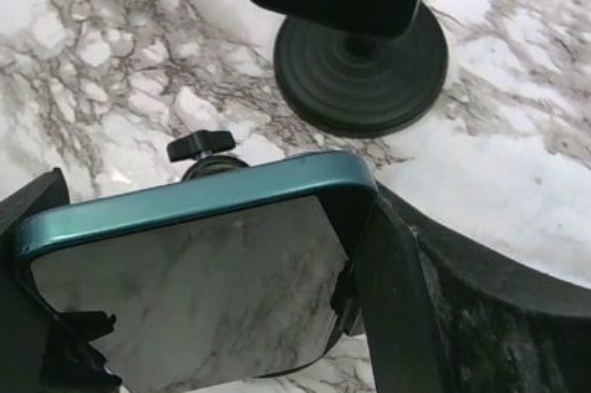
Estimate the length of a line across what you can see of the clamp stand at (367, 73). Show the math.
Actual size ~ 10.7 cm
Endpoints: (277, 81), (447, 66)
Apparent size = sqrt((447 - 277)**2 + (81 - 66)**2) = 171 px
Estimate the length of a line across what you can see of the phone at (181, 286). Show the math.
Actual size ~ 6.8 cm
Endpoints: (53, 312), (355, 251)
Apparent size = sqrt((355 - 53)**2 + (312 - 251)**2) = 308 px
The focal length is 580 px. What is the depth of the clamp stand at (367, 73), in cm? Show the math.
Depth = focal length * actual size / apparent size = 580 * 10.7 / 171 = 36.3 cm
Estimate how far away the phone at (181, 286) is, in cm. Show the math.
Depth = focal length * actual size / apparent size = 580 * 6.8 / 308 = 12.8 cm
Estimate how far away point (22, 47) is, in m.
0.429
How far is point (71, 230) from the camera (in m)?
0.101
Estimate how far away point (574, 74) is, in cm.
36.2
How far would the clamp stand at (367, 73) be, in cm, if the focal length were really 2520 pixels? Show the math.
Depth = focal length * actual size / apparent size = 2520 * 10.7 / 171 = 157.7 cm
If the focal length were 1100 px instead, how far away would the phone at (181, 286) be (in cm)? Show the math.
Depth = focal length * actual size / apparent size = 1100 * 6.8 / 308 = 24.3 cm
